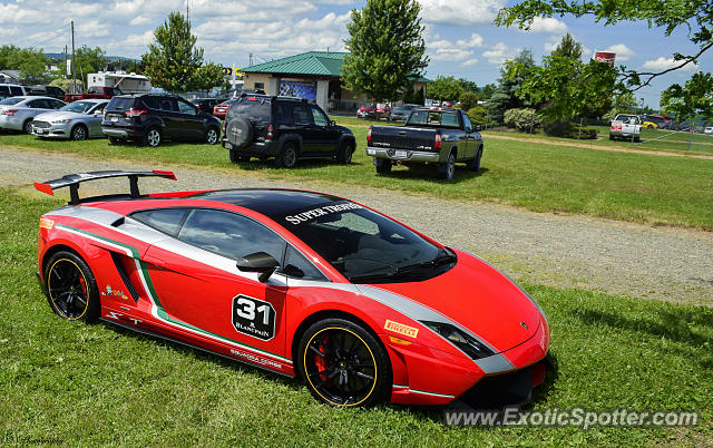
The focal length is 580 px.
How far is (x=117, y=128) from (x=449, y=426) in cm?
1823

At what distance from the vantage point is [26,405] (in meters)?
3.75

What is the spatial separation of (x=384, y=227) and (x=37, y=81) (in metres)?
86.6

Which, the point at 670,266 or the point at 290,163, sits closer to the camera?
the point at 670,266

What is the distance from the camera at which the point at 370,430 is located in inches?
139

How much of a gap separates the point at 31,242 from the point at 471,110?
44.2 metres

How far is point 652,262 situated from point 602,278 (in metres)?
1.48

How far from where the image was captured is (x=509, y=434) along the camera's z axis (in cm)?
361

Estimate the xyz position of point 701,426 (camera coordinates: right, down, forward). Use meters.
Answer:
(2.28, 1.33, 3.83)

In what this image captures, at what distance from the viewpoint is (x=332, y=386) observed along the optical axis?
3.85 meters

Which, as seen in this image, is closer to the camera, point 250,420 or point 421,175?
point 250,420

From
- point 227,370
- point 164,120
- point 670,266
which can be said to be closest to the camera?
point 227,370

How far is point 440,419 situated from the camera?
370 centimetres

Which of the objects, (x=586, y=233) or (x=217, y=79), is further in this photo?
(x=217, y=79)

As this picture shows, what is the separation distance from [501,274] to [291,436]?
2257 mm

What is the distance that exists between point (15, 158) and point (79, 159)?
63.6 inches

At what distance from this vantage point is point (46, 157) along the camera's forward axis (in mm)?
16688

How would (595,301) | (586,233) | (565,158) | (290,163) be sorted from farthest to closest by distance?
1. (565,158)
2. (290,163)
3. (586,233)
4. (595,301)

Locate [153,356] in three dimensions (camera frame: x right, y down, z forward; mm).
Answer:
(-1569, 1018, 4477)

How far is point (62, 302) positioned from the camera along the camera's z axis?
200 inches

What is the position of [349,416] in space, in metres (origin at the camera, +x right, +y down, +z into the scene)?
(-0.05, 1.22, 3.67)

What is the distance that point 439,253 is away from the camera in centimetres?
476

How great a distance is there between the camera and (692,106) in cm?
498
